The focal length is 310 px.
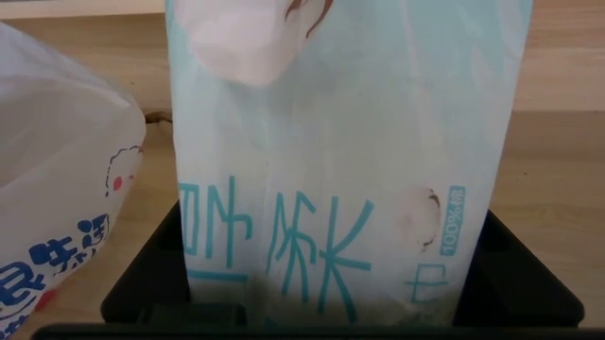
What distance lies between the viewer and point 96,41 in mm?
406

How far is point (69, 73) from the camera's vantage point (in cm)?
20.4

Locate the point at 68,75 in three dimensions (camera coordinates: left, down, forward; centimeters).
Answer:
(15.4, -6.4, 20.3)

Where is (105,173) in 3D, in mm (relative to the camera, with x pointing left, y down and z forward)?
(131, 1, 206)

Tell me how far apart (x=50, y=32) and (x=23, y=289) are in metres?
0.399

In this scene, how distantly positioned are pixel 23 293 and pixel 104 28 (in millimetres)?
360

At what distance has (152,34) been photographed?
0.392 m

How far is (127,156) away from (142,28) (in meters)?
0.243

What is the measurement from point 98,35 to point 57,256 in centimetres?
34.7

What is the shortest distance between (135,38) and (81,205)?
29.6 cm

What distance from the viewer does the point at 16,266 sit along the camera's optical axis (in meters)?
0.151

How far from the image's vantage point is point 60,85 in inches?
8.10

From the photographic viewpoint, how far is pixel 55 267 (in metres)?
0.166

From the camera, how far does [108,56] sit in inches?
16.49

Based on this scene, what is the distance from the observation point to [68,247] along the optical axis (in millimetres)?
175

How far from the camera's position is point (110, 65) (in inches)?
16.87

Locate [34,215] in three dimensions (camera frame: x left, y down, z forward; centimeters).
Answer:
(13.7, 2.3, 15.8)

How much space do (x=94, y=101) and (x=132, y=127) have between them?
29 millimetres
